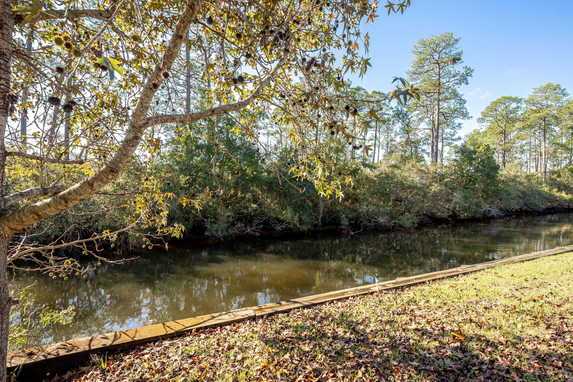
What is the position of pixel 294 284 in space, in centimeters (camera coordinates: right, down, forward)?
(26, 245, 762)

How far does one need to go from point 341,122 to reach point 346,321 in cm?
272

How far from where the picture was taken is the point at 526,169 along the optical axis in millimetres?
36320

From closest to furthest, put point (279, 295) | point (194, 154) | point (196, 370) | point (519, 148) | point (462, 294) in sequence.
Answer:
point (196, 370)
point (462, 294)
point (279, 295)
point (194, 154)
point (519, 148)

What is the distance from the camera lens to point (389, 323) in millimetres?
3675

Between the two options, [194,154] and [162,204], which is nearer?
[162,204]

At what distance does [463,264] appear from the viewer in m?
8.63

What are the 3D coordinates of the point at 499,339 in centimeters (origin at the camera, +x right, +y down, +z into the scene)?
(237, 162, 303)

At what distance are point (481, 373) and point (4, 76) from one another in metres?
4.78

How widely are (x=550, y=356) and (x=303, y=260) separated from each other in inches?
305

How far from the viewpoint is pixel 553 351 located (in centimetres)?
273

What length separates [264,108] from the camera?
3750 mm

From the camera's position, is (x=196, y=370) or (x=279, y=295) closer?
(x=196, y=370)

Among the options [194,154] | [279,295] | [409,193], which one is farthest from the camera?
[409,193]

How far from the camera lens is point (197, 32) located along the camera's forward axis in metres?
3.37

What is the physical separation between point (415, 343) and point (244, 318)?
2.36 metres

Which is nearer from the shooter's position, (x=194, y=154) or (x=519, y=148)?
(x=194, y=154)

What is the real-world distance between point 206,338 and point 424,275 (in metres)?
4.72

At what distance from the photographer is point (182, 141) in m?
11.4

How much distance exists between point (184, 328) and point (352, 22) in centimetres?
434

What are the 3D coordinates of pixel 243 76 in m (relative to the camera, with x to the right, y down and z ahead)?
(-0.47, -1.32, 3.07)

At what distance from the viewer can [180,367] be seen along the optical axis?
3.08 metres

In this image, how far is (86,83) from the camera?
2.97 metres
